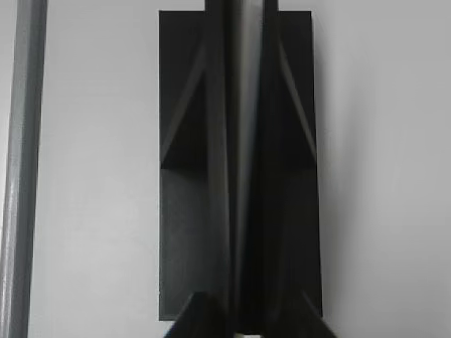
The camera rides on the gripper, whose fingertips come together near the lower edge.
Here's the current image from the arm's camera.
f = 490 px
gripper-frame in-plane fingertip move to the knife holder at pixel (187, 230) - left 26 millimeters; down 23 millimeters
